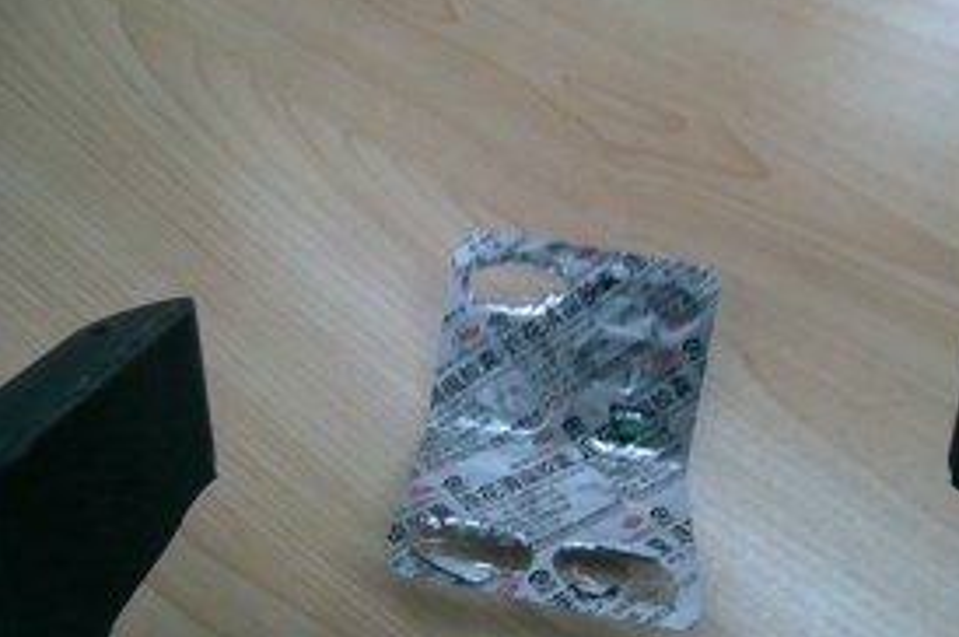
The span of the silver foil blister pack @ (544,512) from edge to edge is 5.6 centimeters.
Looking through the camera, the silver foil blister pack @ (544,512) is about 14.8 centimeters away.
